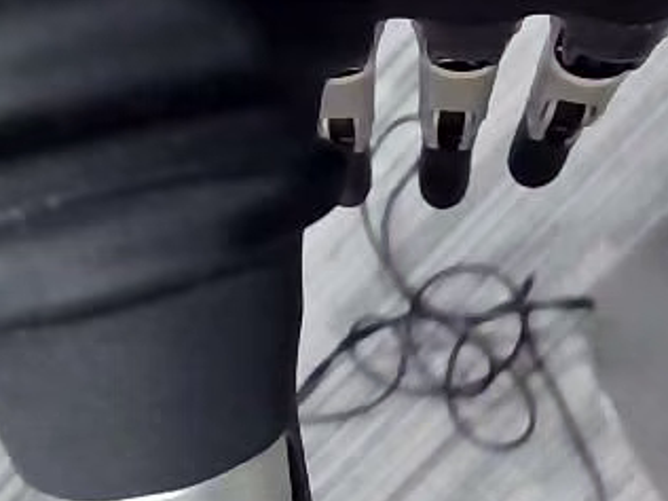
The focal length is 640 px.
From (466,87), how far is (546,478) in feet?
1.456

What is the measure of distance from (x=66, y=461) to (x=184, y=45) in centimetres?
4.1

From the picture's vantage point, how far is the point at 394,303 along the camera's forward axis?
58.8 cm

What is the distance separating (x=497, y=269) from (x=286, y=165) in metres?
0.533

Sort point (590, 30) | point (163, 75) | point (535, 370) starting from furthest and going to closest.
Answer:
point (535, 370), point (590, 30), point (163, 75)

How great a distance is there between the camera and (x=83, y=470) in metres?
0.062

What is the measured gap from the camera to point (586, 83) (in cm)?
13.6

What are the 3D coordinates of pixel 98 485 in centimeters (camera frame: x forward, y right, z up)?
(6.3, -2.4, -2.4)

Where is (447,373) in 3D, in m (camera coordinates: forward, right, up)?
(0.551, 0.100, -0.108)

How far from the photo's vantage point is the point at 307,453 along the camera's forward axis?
1.866 feet

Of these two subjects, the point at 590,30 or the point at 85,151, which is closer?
the point at 85,151

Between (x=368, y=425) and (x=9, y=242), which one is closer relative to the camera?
(x=9, y=242)

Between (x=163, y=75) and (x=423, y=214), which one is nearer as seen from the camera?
(x=163, y=75)

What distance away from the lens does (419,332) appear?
22.49 inches

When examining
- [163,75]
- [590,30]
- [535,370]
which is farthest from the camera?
[535,370]

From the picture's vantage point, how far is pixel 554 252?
1.826 ft

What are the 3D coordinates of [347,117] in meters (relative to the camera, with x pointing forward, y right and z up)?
(0.141, 0.003, 0.028)

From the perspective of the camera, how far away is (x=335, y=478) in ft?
1.818

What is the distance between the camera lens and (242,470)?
0.067 meters

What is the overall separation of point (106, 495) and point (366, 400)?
51.9cm

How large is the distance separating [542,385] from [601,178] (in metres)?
0.188

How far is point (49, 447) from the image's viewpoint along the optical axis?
2.43 inches
